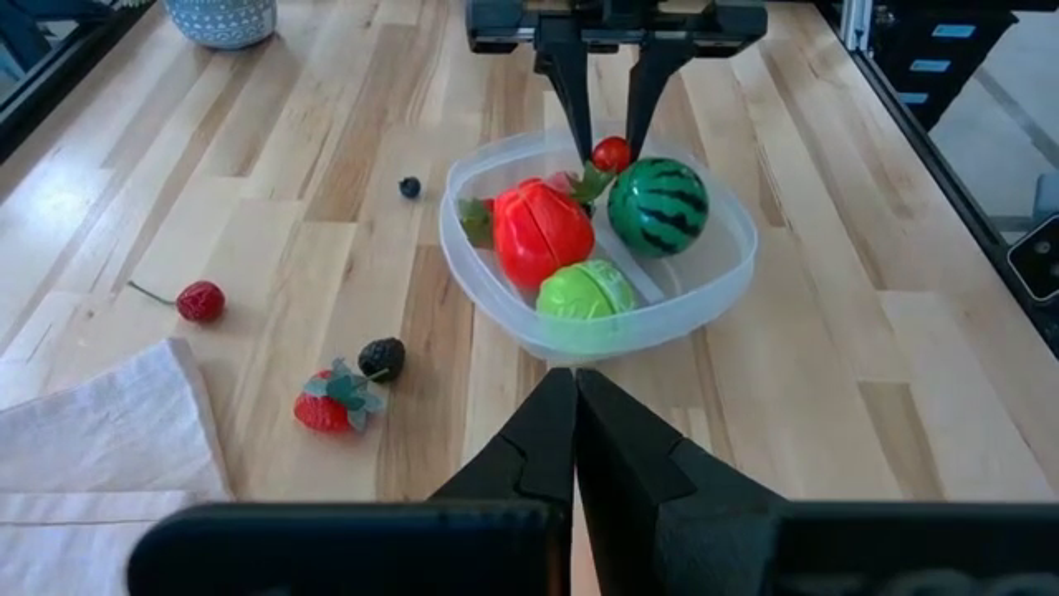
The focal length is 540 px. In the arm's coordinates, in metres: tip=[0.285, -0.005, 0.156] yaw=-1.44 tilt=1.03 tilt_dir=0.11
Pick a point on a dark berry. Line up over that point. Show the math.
Dark berry: at (381, 356)
Where the gripper would land: (546, 583)
Error right in the picture ≈ -0.091 m
Error up in the picture ≈ 0.108 m
Picture right, in the arm's axes = (cos(yaw), sin(yaw)) = (cos(-1.44), sin(-1.44)) = (0.130, -0.991)
Picture up, in the arm's axes = (-sin(yaw), cos(yaw)) = (0.991, 0.130)
Move = error right * picture right + error up * picture up = -0.091 * (0.130, -0.991) + 0.108 * (0.991, 0.130) = (0.095, 0.104) m
Goal = tip + move = (0.285, -0.005) + (0.095, 0.104) = (0.380, 0.099) m
Length of the move = sqrt(0.095^2 + 0.104^2) = 0.141 m
Lined up already (within 0.02 m)? 0.141 >= 0.02, so no
